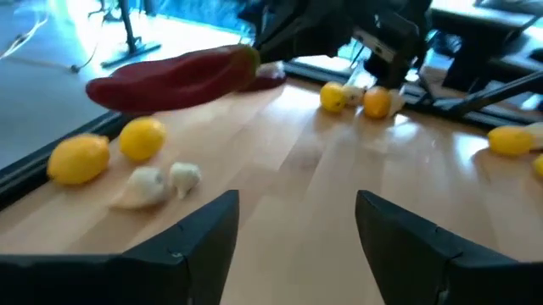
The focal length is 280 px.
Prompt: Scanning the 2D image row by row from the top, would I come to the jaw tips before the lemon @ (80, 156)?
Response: no

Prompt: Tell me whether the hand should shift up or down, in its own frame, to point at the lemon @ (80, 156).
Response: down

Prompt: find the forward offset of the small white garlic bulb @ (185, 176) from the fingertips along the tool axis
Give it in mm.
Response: 202 mm

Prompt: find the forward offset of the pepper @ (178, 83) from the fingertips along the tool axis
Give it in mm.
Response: 99 mm

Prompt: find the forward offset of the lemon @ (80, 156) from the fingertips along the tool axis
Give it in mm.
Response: 198 mm

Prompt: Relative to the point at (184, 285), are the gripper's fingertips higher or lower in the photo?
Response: higher

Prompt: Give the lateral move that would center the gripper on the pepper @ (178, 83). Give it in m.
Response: left: 0.077 m

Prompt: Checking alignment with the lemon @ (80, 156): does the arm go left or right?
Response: left

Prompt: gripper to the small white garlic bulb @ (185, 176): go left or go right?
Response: left

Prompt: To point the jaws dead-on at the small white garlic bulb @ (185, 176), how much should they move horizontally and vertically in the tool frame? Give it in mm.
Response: left: 116 mm / down: 80 mm

